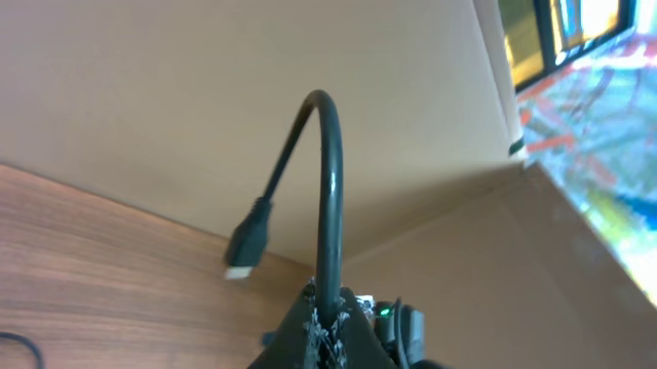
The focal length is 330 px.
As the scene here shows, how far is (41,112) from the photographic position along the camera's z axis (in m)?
0.49

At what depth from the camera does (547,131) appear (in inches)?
94.87

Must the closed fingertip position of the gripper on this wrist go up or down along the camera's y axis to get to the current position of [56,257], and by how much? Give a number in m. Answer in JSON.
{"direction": "down", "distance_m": 0.087}

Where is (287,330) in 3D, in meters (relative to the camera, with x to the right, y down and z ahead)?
(-0.008, 0.029, 0.067)

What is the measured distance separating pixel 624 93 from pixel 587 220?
2.10m

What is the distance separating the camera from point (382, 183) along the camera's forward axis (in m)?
0.85

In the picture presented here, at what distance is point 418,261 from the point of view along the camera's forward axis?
1.00m

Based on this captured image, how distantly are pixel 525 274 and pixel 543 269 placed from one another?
43 mm

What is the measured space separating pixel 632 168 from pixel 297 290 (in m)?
2.29

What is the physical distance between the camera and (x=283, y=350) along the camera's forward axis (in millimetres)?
60

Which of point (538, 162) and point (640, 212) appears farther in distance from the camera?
point (640, 212)

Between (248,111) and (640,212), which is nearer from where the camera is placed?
(248,111)

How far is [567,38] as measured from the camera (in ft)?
7.73

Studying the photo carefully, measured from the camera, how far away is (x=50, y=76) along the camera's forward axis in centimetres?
45.4

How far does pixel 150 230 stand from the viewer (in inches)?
28.01

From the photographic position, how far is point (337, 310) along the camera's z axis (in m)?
0.08

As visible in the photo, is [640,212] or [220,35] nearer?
[220,35]

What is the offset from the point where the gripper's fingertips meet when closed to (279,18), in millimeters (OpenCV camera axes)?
(-69, -271, 376)

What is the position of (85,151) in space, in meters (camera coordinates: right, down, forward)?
(-0.420, -0.059, 0.568)

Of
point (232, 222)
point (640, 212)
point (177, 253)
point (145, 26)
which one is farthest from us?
point (640, 212)

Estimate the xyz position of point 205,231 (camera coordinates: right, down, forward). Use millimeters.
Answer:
(-311, 116, 839)

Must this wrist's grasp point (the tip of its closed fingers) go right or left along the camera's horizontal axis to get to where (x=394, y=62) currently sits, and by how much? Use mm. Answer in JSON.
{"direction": "right", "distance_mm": 114}

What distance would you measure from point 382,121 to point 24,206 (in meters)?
0.65

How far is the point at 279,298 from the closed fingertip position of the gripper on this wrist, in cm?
90.3

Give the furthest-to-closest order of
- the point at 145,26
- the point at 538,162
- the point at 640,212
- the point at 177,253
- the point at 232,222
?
the point at 640,212 → the point at 538,162 → the point at 232,222 → the point at 177,253 → the point at 145,26

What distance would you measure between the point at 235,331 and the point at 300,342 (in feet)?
2.60

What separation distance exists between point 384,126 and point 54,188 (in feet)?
2.08
